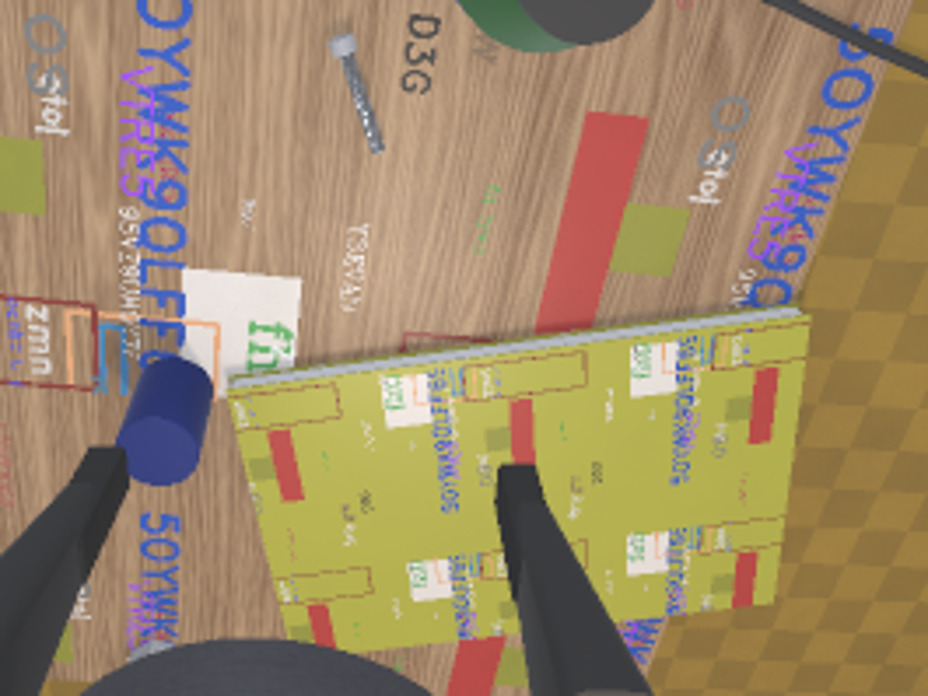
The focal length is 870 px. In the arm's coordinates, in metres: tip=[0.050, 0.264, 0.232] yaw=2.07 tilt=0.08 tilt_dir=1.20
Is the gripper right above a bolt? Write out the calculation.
Bolt: pixel (358, 89)
Spot straight below the gripper: (324, 167)
Offset right in the picture ≈ 0.012 m
Offset up in the picture ≈ 0.032 m
Picture right, in the arm's axes = (cos(yaw), sin(yaw)) = (cos(2.07), sin(2.07)) = (-0.479, 0.878)
Picture up, in the arm's axes = (-sin(yaw), cos(yaw)) = (-0.878, -0.479)
Move = offset right · picture right + offset up · picture up = 0.012 · (-0.479, 0.878) + 0.032 · (-0.878, -0.479) = (-0.034, -0.005) m
Goal = tip + move = (0.050, 0.264) + (-0.034, -0.005) = (0.016, 0.259) m
Length of the move = √((-0.034)² + (-0.005)²) = 0.034 m
Lined up (within 0.02 m)? 0.034 ≥ 0.02, so no
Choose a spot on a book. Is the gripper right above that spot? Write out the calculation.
Book: pixel (607, 442)
Spot straight below the gripper: (324, 167)
Offset right in the picture ≈ 0.128 m
Offset up in the picture ≈ -0.120 m
Picture right, in the arm's axes = (cos(yaw), sin(yaw)) = (cos(2.07), sin(2.07)) = (-0.479, 0.878)
Picture up, in the arm's axes = (-sin(yaw), cos(yaw)) = (-0.878, -0.479)
Move = offset right · picture right + offset up · picture up = 0.128 · (-0.479, 0.878) + (-0.120) · (-0.878, -0.479) = (0.044, 0.170) m
Goal = tip + move = (0.050, 0.264) + (0.044, 0.170) = (0.094, 0.434) m
Length of the move = √(0.044² + 0.170²) = 0.176 m
Lined up (within 0.02 m)? 0.176 ≥ 0.02, so no
